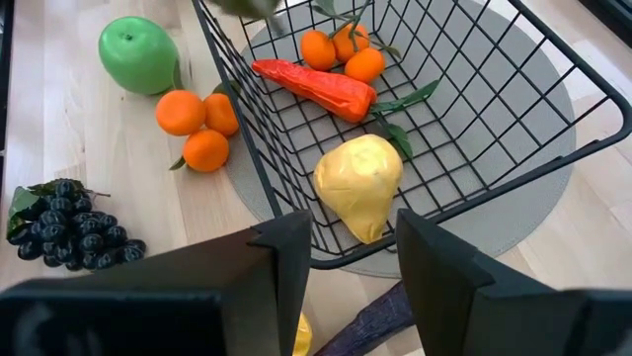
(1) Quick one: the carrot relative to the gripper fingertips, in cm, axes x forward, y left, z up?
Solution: (21.9, 1.0, 11.3)
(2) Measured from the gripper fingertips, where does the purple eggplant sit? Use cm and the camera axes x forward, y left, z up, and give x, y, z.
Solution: (12.9, -3.5, -8.7)
